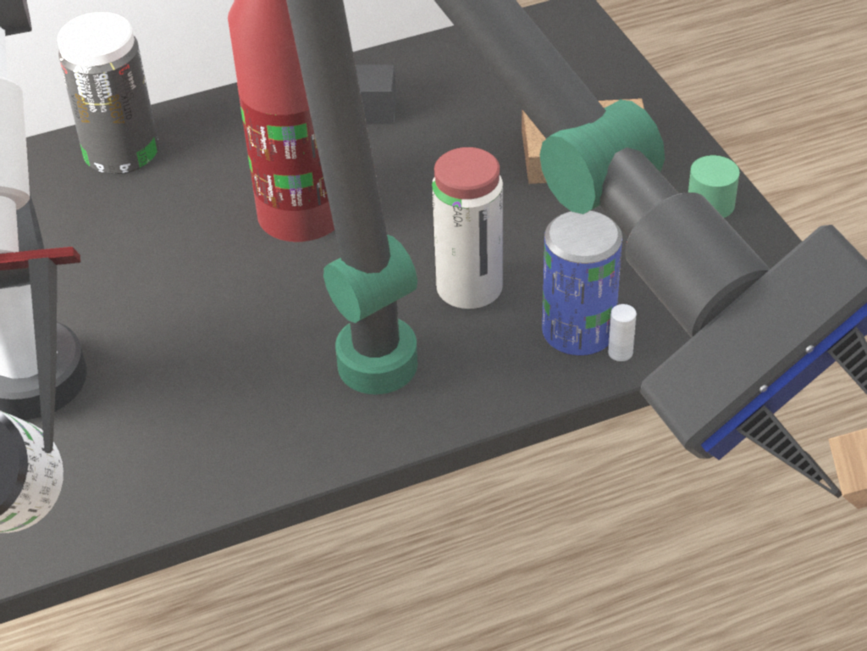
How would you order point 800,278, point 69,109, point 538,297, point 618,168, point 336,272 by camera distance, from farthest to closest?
1. point 69,109
2. point 538,297
3. point 336,272
4. point 618,168
5. point 800,278

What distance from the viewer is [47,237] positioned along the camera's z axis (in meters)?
1.52

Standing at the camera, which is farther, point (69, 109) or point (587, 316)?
point (69, 109)

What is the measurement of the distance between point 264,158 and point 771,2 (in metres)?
1.81

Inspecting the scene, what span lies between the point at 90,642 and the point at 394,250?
0.97m

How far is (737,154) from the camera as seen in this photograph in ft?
8.78

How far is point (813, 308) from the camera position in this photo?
0.87m

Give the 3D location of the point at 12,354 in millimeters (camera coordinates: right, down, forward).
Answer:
(-359, 25, 1320)

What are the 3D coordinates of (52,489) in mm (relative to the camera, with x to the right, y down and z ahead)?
(-243, 104, 987)

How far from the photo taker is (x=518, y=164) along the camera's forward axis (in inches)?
62.01

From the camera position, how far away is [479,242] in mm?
1366

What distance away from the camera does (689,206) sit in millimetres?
926

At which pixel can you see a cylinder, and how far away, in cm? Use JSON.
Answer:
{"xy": [621, 332], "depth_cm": 135.3}

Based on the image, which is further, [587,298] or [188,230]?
[188,230]

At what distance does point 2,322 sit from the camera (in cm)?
129.2

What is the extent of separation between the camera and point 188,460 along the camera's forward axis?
1.31m

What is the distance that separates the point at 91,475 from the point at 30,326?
13.6 cm

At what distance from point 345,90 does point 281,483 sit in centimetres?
33.8
